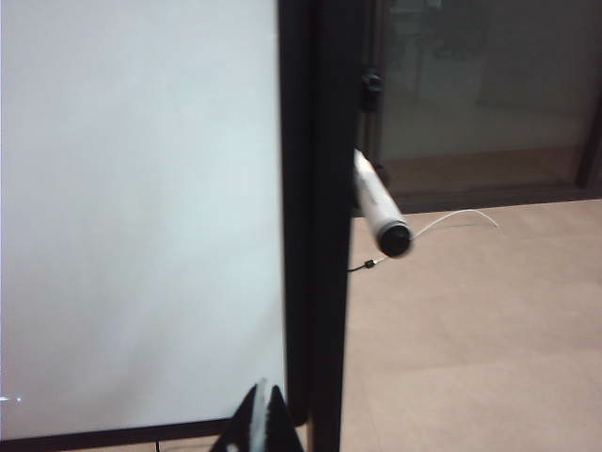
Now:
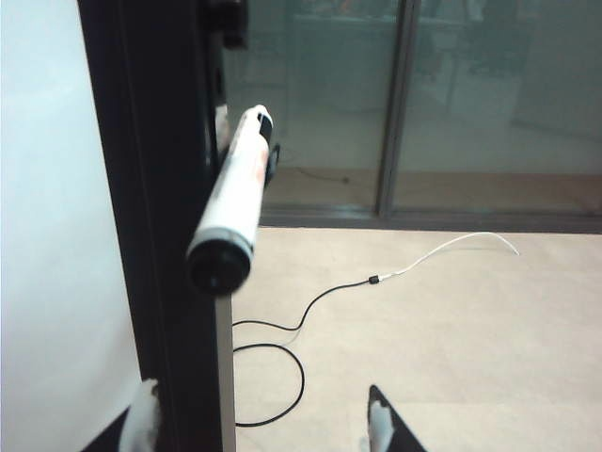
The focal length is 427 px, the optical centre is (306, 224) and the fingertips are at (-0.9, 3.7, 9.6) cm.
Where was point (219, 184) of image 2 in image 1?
[368, 195]
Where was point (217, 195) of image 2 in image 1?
[375, 202]
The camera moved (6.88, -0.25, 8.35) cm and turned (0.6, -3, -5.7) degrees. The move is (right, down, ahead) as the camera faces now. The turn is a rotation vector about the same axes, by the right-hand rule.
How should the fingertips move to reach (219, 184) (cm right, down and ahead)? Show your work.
Match in image 1: (368, 195)
Lens distortion: small
With the camera's turn undone = (368, 195) rotated by (-0.6, 3, 5.7) degrees = (393, 207)
Shift in x = 393 − 219 = 174 px
Pixels from centre = 393 − 306 = 87 px
Depth = (focal length × move right − pixels from centre × move ahead) ÷ shift = (427 × 6.88 − 87 × 8.35) ÷ 174 = (2937.76 − 726.45) ÷ 174 = 2211.31 ÷ 174 = 12.7 cm
Right of the camera = (x − centre x) × depth ÷ focal length = (219 − 306) × 12.7 ÷ 427 = -2.6 cm
Down from the camera = (y − centre y) × depth ÷ focal length = (184 − 224) × 12.7 ÷ 427 = -1.2 cm
From the fingertips = (right, down, depth) − fingertips = (-2.6, -1.2, 12.7) − (-0.9, 3.7, 9.6) = (-1.7, -4.9, 3.1) cm
Between the fingers? no
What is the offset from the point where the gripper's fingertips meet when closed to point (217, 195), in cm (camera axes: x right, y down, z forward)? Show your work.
Match in image 1: (375, 202)
Lens distortion: small
With the camera's turn undone = (375, 202) rotated by (-0.6, 3, 5.7) degrees = (400, 214)
Shift in x = 400 − 217 = 183 px
Pixels from centre = 400 − 306 = 94 px
Depth = (focal length × move right − pixels from centre × move ahead) ÷ shift = (427 × 6.88 − 94 × 8.35) ÷ 183 = (2937.76 − 784.9) ÷ 183 = 2152.86 ÷ 183 = 11.8 cm
Right of the camera = (x − centre x) × depth ÷ focal length = (217 − 306) × 11.8 ÷ 427 = -2.5 cm
Down from the camera = (y − centre y) × depth ÷ focal length = (195 − 224) × 11.8 ÷ 427 = -0.8 cm
From the fingertips = (right, down, depth) − fingertips = (-2.5, -0.8, 11.8) − (-0.9, 3.7, 9.6) = (-1.6, -4.5, 2.2) cm
Between the fingers? no
